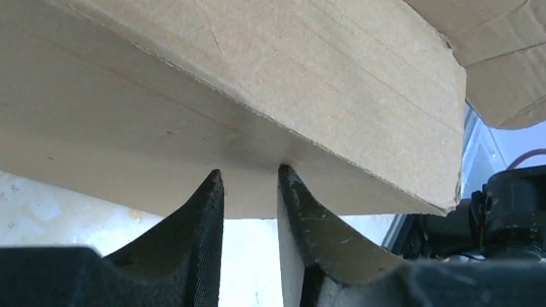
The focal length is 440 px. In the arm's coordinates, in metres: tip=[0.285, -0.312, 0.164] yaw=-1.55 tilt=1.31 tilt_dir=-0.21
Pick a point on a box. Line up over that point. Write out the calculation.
Box: pixel (110, 34)
Where the gripper would land: (252, 177)
Gap right in the image ≈ -0.067 m
Gap up in the image ≈ 0.014 m
Image right, in the arm's axes = (cos(yaw), sin(yaw)) = (cos(-1.55), sin(-1.55)) = (0.021, -1.000)
Image up, in the arm's axes = (-sin(yaw), cos(yaw)) = (1.000, 0.021)
Move = gap right × image right + gap up × image up = -0.067 × (0.021, -1.000) + 0.014 × (1.000, 0.021) = (0.013, 0.067) m
New position = tip + move = (0.285, -0.312) + (0.013, 0.067) = (0.298, -0.245) m
Distance to move = √(0.013² + 0.067²) = 0.068 m
Lined up already (within 0.02 m)? 0.068 ≥ 0.02, so no
